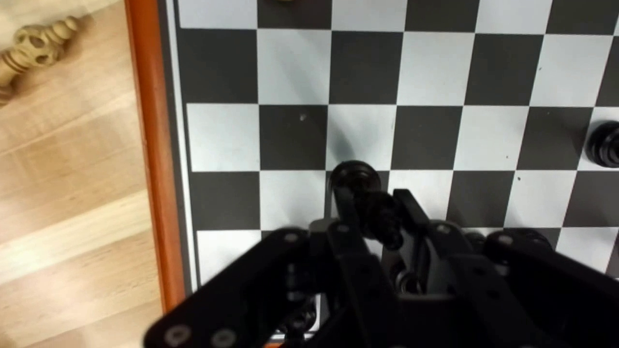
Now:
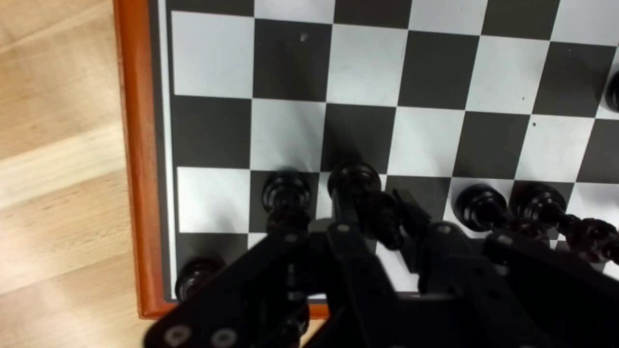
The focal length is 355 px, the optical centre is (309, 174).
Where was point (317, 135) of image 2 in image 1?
[319, 198]
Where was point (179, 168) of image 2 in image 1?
[198, 232]
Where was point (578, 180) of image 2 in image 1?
[564, 225]
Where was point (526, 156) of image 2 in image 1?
[513, 207]
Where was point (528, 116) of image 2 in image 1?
[512, 172]
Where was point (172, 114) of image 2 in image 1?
[191, 187]
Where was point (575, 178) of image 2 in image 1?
[561, 224]
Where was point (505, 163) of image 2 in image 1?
[494, 214]
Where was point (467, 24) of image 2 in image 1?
[451, 97]
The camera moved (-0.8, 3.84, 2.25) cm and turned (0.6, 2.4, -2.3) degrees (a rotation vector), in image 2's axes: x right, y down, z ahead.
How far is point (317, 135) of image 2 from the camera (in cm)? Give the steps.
Match in image 1: (319, 198)
Lens distortion: small
Without the rotation = (319, 198) rotated by (-0.6, -2.4, 2.3) degrees = (303, 202)
Disparity in y = 202 - 135 = 67 px
Pixels from centre = 202 - 174 = 28 px
Depth = (focal length · move down - pixels from centre · move ahead) / disparity = (355 · 3.84 - 28 · 2.25) / 67 = (1363.2 - 63) / 67 = 1300.2 / 67 = 19.4 cm
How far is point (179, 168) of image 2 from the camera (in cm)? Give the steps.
Match in image 1: (198, 232)
Lens distortion: small
Without the rotation = (198, 232) rotated by (-0.6, -2.4, 2.3) degrees = (179, 232)
Disparity in y = 232 - 168 = 64 px
Pixels from centre = 232 - 174 = 58 px
Depth = (focal length · move down - pixels from centre · move ahead) / disparity = (355 · 3.84 - 58 · 2.25) / 64 = (1363.2 - 130.5) / 64 = 1232.7 / 64 = 19.3 cm
